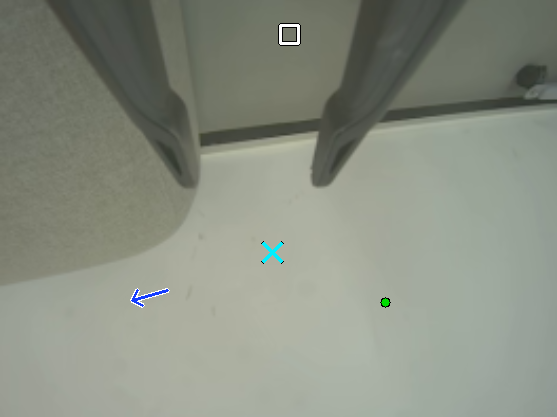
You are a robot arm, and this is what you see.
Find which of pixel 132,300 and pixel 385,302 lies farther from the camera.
pixel 385,302
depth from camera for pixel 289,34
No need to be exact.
49 centimetres
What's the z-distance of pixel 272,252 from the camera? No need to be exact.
50 centimetres
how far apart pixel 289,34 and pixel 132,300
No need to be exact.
52 centimetres
